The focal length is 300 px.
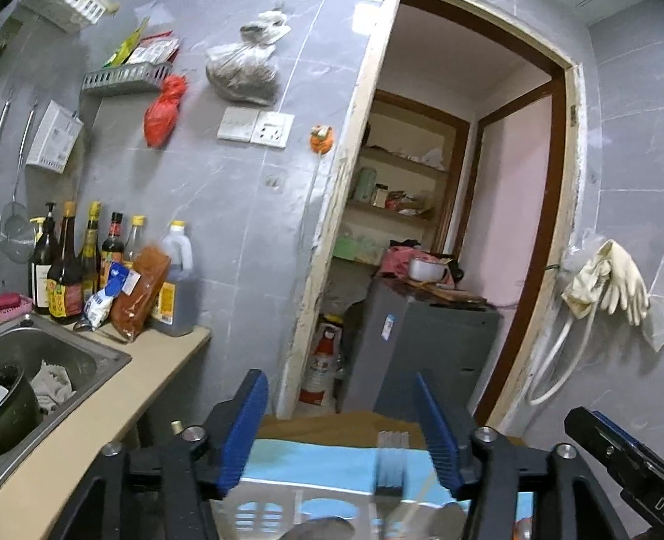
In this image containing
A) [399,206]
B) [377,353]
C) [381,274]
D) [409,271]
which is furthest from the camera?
[399,206]

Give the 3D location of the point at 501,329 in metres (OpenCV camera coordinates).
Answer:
(0.753, 0.249, 1.144)

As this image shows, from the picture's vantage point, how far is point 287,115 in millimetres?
622

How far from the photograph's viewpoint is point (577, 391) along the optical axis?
2.001ft

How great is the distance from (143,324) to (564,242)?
3.896ft

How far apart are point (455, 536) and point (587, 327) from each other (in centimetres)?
77.1

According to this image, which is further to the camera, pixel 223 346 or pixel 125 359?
pixel 223 346

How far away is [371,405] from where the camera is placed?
3.827 ft

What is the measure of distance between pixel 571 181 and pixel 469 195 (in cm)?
108.4

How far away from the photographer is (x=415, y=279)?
4.596 ft

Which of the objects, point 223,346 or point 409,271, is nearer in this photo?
point 223,346

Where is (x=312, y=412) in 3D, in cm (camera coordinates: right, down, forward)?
(-11.9, 82.3, 159.0)

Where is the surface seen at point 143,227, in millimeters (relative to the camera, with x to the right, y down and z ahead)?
(-474, -118, 637)

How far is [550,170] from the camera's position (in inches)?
31.14

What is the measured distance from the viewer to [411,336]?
3.581ft

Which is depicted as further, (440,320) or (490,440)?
(440,320)

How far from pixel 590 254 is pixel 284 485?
35.59 inches

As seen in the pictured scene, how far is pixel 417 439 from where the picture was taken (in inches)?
16.02

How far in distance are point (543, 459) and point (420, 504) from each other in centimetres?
16.3

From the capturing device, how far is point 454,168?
1.85 m

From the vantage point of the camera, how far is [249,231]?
66.2 centimetres

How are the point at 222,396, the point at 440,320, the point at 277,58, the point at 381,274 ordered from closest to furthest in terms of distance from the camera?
the point at 277,58 < the point at 222,396 < the point at 440,320 < the point at 381,274

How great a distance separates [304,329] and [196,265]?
307 mm
